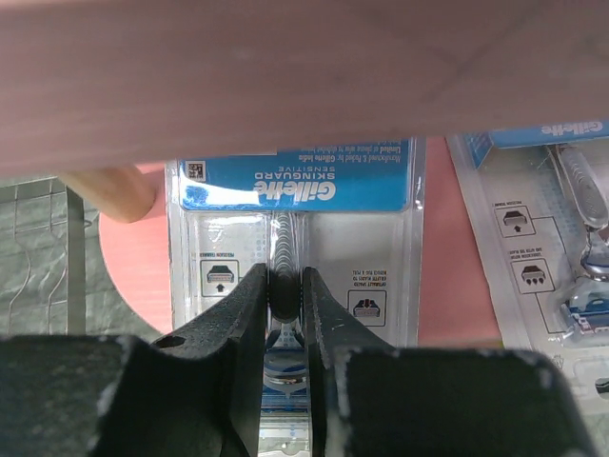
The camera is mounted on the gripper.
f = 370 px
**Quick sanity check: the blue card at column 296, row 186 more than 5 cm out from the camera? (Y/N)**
Y.

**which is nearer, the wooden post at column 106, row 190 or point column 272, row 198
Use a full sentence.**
The nearer to the camera, of the wooden post at column 106, row 190 and point column 272, row 198, is point column 272, row 198.

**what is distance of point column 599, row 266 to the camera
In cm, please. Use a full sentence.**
The z-distance from the camera to point column 599, row 266 is 16.1 cm.

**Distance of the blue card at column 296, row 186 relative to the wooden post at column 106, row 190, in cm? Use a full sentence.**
The Euclidean distance from the wooden post at column 106, row 190 to the blue card at column 296, row 186 measures 10.6 cm.

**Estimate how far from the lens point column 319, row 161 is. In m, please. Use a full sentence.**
From the lens, point column 319, row 161 is about 0.128 m away.

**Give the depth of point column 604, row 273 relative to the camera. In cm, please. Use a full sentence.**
Measured from the camera, point column 604, row 273 is 16.0 cm away.

